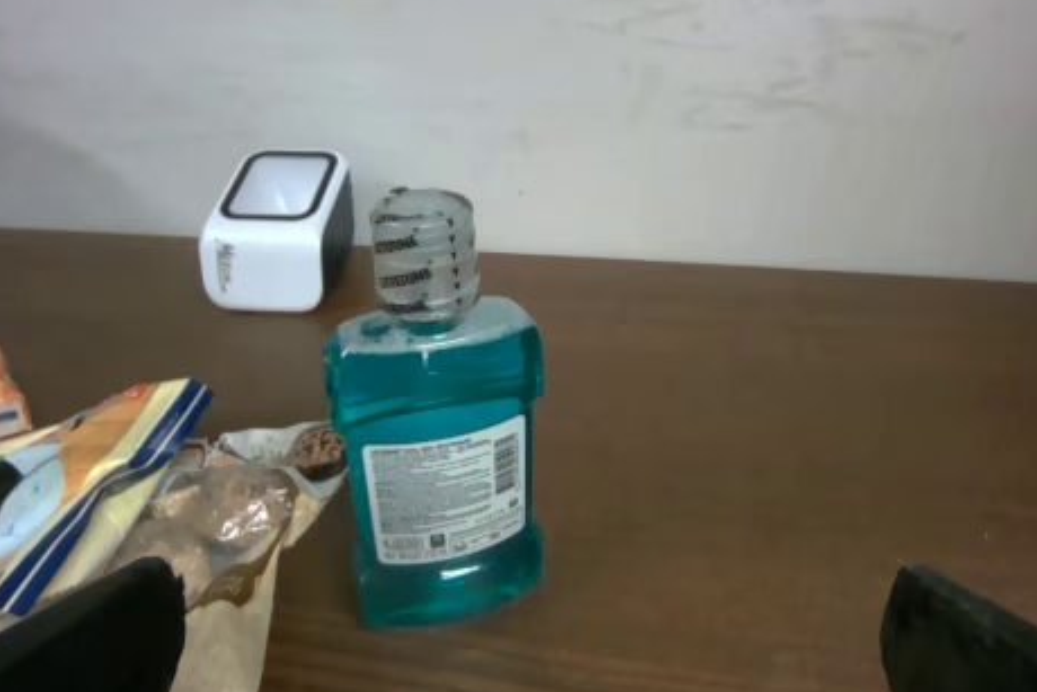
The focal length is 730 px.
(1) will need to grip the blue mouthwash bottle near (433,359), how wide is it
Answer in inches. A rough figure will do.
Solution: 3
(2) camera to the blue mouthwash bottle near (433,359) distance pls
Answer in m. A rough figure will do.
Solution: 0.24
